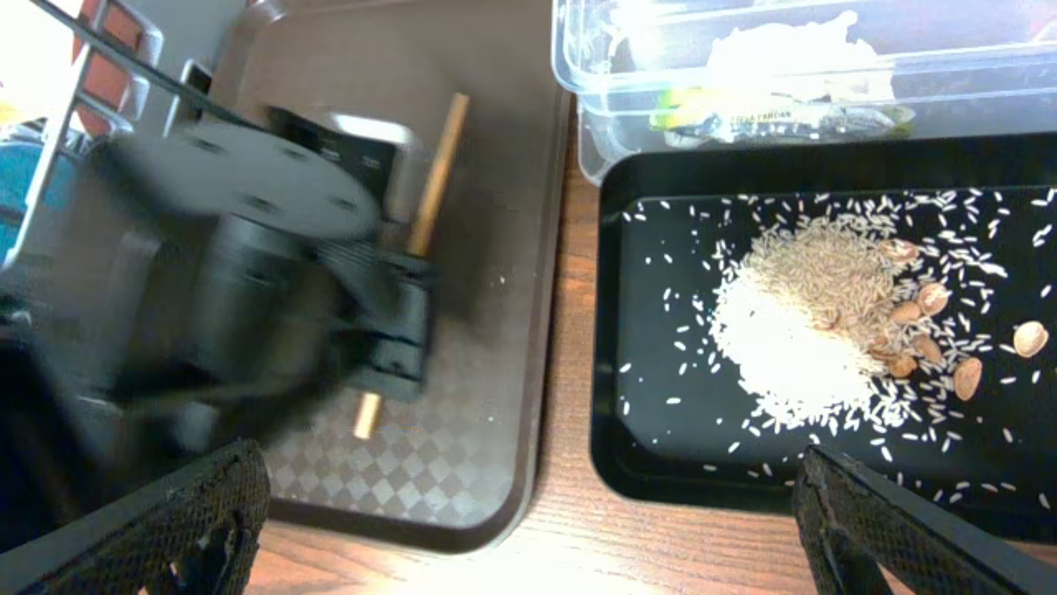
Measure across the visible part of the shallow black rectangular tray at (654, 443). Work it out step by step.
Actual size ≈ 20.9 cm
Opposite edges: (597, 337), (1009, 337)
Apparent size = 1009 - 597 = 412 px
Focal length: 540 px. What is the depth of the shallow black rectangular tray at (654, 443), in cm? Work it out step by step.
Distance = focal length * actual size / apparent size = 540 * 20.9 / 412 = 27.4 cm
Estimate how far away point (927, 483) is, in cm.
26.2
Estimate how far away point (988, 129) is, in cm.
25.9
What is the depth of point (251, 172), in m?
0.151
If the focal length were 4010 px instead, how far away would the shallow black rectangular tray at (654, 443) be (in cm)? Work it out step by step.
Distance = focal length * actual size / apparent size = 4010 * 20.9 / 412 = 203.4 cm
